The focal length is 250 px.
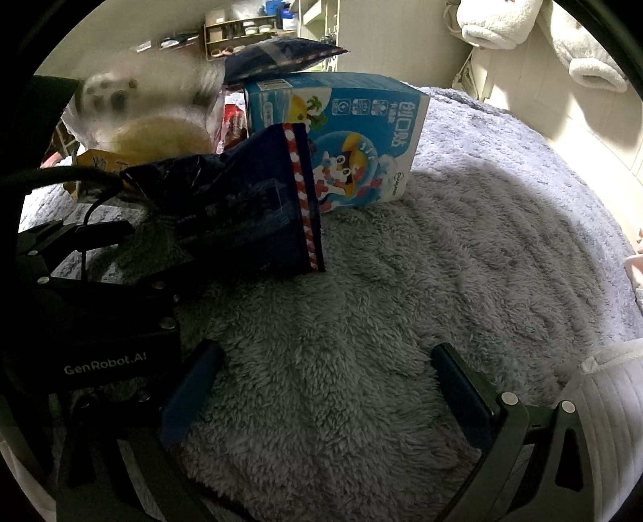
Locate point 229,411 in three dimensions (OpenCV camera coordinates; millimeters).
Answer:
(-39, 53, 82)

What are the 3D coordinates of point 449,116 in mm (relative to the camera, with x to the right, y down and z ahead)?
(175, -228, 269)

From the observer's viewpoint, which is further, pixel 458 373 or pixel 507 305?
pixel 507 305

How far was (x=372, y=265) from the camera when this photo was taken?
0.13m

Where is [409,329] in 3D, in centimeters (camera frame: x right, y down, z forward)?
(3.7, 2.4, 10.5)

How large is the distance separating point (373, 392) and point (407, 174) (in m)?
0.12

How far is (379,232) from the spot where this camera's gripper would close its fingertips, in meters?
0.07

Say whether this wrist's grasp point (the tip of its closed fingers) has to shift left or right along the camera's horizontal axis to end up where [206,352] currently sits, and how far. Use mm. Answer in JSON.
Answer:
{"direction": "left", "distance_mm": 48}

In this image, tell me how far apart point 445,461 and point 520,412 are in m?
0.04

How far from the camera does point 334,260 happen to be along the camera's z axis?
0.13 metres

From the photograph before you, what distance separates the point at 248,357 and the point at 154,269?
0.08m

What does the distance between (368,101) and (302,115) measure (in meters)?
0.03

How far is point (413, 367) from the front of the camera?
0.10m

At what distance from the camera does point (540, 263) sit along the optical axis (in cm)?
12.6

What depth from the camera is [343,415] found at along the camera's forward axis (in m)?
0.08

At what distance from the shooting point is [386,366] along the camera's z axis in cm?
9.6

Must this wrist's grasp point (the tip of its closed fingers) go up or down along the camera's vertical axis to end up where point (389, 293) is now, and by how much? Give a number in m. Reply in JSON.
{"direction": "up", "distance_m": 0.028}

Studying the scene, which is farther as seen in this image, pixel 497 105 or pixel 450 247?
pixel 497 105

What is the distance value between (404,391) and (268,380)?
0.06 m

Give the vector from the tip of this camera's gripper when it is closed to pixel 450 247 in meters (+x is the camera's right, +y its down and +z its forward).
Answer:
(0.072, -0.054, 0.005)

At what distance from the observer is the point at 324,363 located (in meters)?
0.10

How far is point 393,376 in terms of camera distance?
93 mm

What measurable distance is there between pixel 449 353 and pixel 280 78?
0.15 m

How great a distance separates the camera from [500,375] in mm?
89

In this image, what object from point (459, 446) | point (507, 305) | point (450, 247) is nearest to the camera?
point (459, 446)

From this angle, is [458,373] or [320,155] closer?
[458,373]

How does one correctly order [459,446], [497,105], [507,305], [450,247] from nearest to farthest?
1. [459,446]
2. [507,305]
3. [450,247]
4. [497,105]
